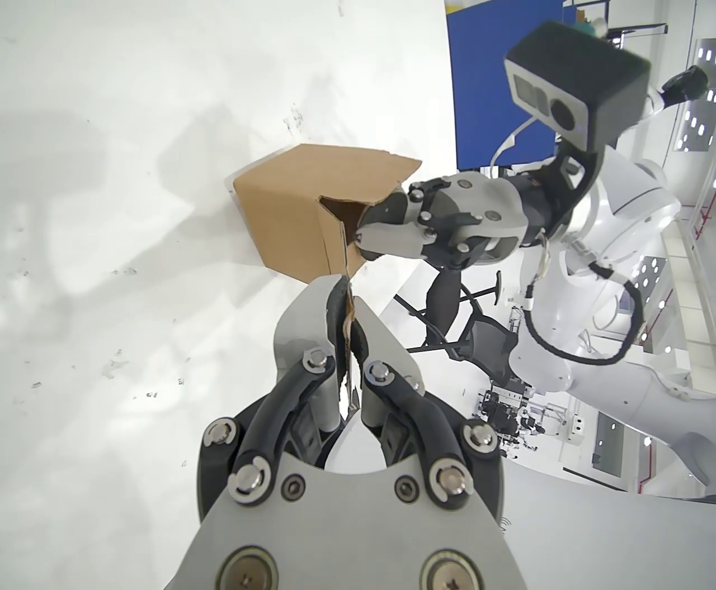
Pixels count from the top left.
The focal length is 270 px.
est. distance the carton at pixel x=285, y=222 to the point at x=569, y=218:
21.1 centimeters
sensor-to-carton at pixel x=285, y=222 distance:
18.7 centimeters
the point at x=421, y=298 or the point at x=399, y=76 farther away:
the point at x=421, y=298
the point at x=547, y=495 or the point at x=120, y=170 farther away:
the point at x=547, y=495
